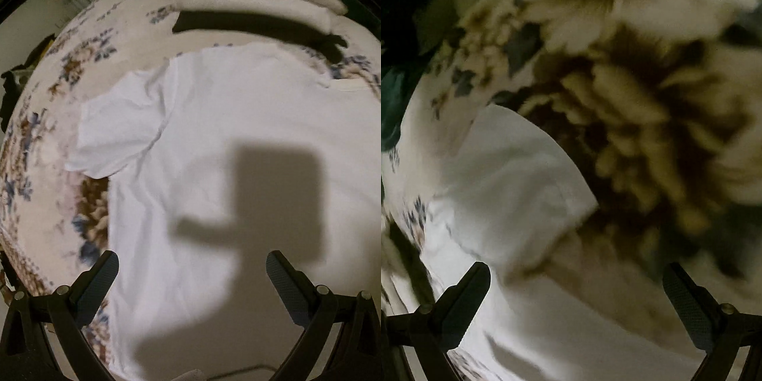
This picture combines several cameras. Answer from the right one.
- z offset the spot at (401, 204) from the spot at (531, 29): 13.3 cm
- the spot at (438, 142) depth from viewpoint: 15.8 cm
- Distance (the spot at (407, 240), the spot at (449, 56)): 28.3 cm
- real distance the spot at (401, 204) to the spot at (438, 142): 16.6 cm
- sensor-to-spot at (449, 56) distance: 13.6 cm
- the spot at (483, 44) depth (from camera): 11.8 cm
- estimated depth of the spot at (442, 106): 14.9 cm
